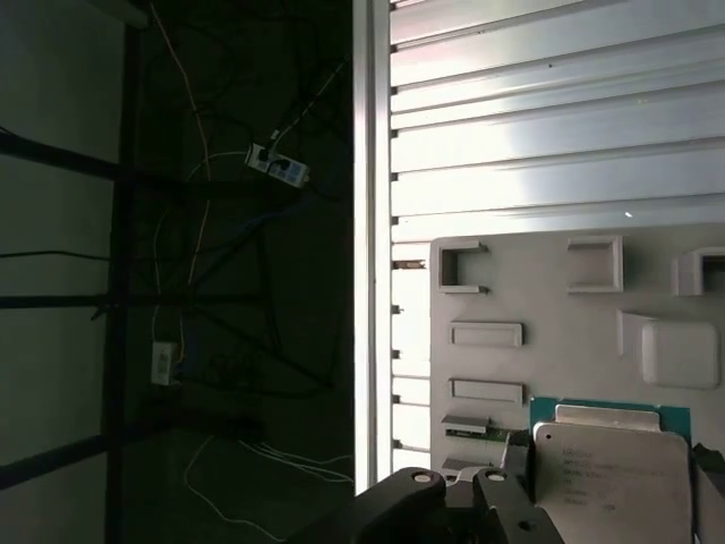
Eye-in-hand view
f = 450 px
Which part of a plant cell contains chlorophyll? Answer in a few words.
The chloroplasts
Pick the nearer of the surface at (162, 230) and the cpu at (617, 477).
The cpu at (617, 477).
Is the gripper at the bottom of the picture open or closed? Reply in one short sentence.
The gripper looks nearly closed, with only a small gap between its fingers.
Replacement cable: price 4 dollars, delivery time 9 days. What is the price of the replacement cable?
4 dollars
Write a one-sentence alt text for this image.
A robot gripper reaches over a light grey fixture board on a ribbed metal table, with loose cables on the dark floor beside it.
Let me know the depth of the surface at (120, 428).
1.447 m.
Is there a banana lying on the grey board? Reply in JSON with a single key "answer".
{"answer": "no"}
